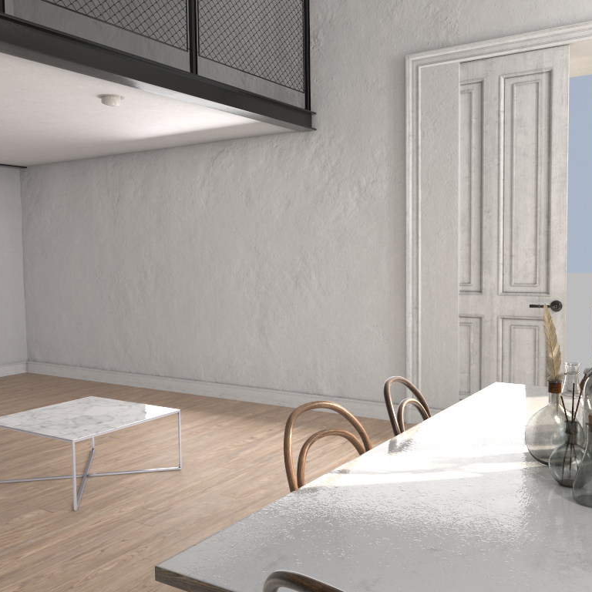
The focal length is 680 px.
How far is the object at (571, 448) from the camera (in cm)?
174.6
